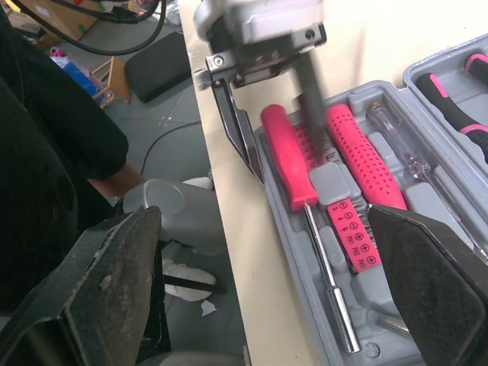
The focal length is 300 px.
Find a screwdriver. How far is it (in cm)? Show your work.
Location: (287, 152)
Edges: (270, 105), (357, 351)
Size in pixels = sqrt((357 - 270)^2 + (351 - 105)^2) = 261 px
Physical size: about 17.0 cm
Distance = focal length * physical size / size in pixels = 300 * 17.0 / 261 = 19.5 cm
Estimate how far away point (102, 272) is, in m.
0.061
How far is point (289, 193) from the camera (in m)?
0.203
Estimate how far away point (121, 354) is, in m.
0.066
